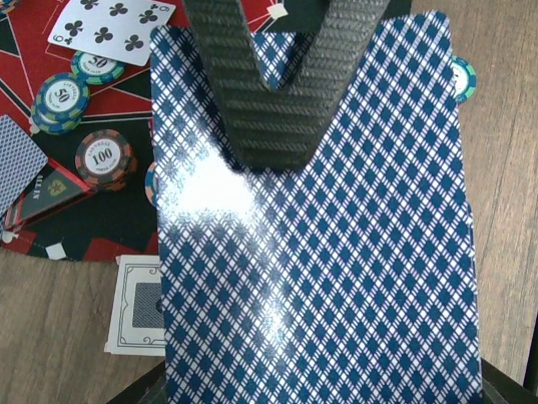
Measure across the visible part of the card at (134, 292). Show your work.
Real size ≈ 6.3 cm
Edge pixels: (134, 256), (134, 354)
Size in the image = 354 - 256 = 98 px
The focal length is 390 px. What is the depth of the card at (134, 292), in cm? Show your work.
Depth = focal length * real size / size in the image = 390 * 6.3 / 98 = 25.1 cm
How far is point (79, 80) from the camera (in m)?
0.30
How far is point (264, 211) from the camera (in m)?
0.07
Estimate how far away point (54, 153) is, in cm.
29.7
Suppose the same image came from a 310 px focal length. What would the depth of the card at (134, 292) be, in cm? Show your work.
Depth = focal length * real size / size in the image = 310 * 6.3 / 98 = 19.9 cm
